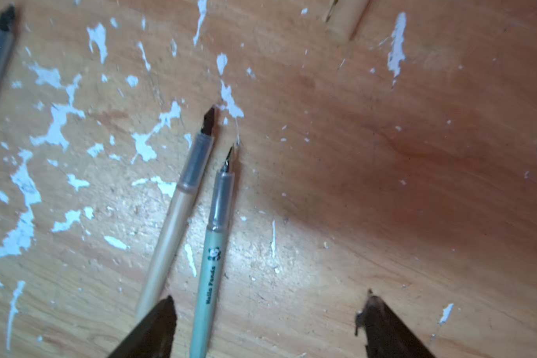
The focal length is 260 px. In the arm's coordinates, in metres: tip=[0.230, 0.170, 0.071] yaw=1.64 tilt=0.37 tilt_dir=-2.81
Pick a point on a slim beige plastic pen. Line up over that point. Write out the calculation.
Slim beige plastic pen: at (183, 199)
Where the gripper would land: (277, 242)
Gap right in the image ≈ -0.050 m
Gap up in the image ≈ 0.024 m
Image right, in the arm's axes = (cos(yaw), sin(yaw)) = (cos(1.64), sin(1.64)) = (-0.069, 0.998)
Image up, in the arm's axes = (-sin(yaw), cos(yaw)) = (-0.998, -0.069)
Move = gap right * image right + gap up * image up = -0.050 * (-0.069, 0.998) + 0.024 * (-0.998, -0.069) = (-0.021, -0.052) m
Target = tip + move = (0.230, 0.170) + (-0.021, -0.052) = (0.209, 0.118) m
Distance to move = sqrt((-0.021)^2 + (-0.052)^2) = 0.056 m
Lined up before the move (within 0.02 m)? 0.056 >= 0.02, so no
